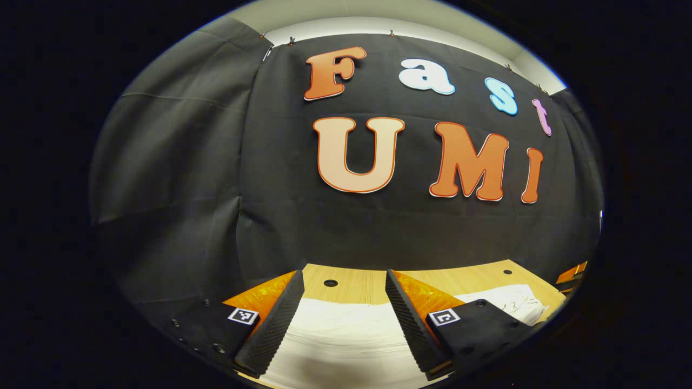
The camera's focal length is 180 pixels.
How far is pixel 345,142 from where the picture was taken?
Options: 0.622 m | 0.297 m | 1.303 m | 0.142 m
0.622 m
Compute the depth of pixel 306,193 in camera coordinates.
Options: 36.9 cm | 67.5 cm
67.5 cm
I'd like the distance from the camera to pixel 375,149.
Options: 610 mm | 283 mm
610 mm
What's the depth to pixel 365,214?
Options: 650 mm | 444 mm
650 mm
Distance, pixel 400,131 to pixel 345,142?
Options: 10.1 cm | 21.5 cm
21.5 cm
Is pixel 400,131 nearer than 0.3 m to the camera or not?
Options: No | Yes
No
